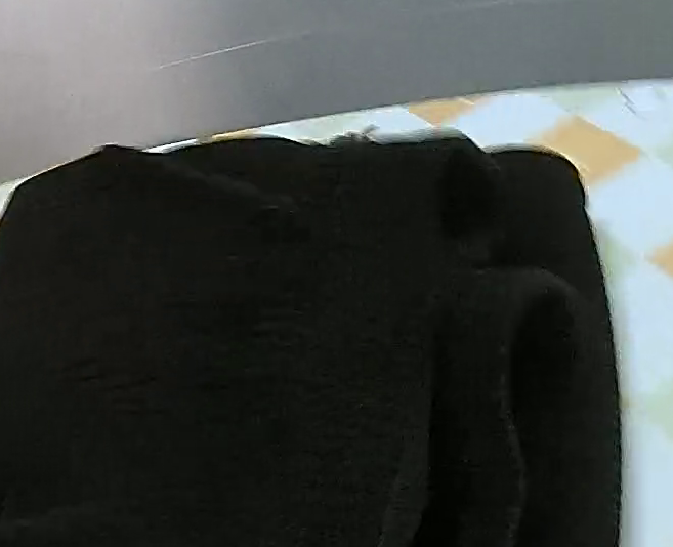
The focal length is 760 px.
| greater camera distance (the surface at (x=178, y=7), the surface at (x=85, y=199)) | The surface at (x=178, y=7) |
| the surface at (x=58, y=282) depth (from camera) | 299 millimeters |
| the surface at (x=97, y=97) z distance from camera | 783 millimeters |
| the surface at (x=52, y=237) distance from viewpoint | 317 millimeters |
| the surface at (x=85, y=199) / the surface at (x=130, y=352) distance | 91 millimeters |
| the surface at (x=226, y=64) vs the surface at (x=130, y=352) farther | The surface at (x=226, y=64) |
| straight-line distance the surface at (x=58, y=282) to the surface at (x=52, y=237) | 28 millimeters |
